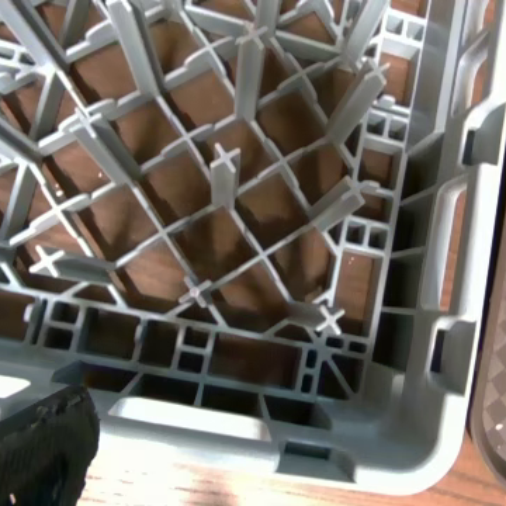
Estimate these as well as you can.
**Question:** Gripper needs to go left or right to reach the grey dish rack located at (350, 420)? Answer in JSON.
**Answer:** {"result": "right"}

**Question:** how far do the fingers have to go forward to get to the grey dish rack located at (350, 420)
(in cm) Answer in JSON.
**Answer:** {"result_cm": 9.1}

